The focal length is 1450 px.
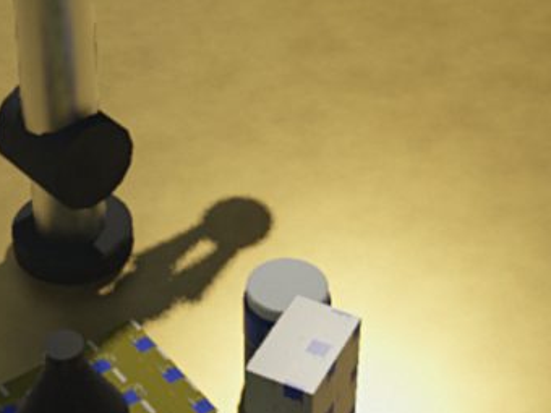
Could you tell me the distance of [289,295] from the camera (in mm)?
1342

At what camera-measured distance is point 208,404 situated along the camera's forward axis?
4.594 feet

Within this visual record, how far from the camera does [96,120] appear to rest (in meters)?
1.440

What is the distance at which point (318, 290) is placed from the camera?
4.419 ft

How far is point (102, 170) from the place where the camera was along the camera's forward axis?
4.842 feet

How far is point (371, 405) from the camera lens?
1418 millimetres

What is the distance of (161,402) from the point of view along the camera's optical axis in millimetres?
1401

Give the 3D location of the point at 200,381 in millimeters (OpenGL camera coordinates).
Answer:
(-74, -174, -1439)

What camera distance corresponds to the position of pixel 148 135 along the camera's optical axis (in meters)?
1.742

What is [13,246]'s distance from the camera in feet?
5.100
